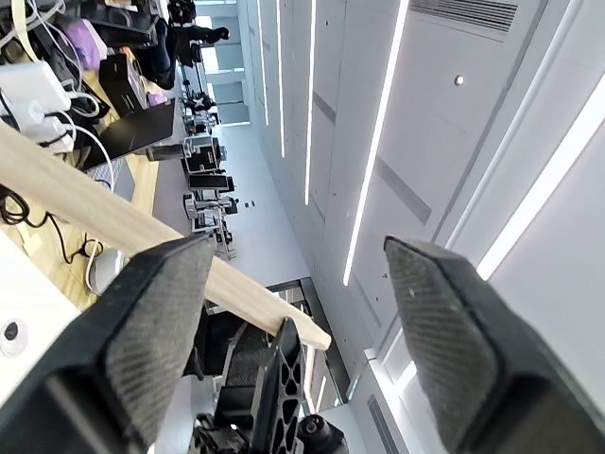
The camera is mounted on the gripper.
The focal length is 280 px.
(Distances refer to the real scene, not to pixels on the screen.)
Question: Work out how far pixel (224, 392) is from pixel (47, 240). Roughly is fine.
Answer: 57 centimetres

Question: Identify the one closer to the camera: pixel (90, 33) or pixel (47, 240).
Answer: pixel (47, 240)

Question: If I'm looking through this camera, how far away is pixel (114, 45)? Roughly is fine.
Answer: 91 centimetres

Question: How far off is pixel (224, 392) from whoever took this picture? Roughly is fine.
Answer: 19 centimetres

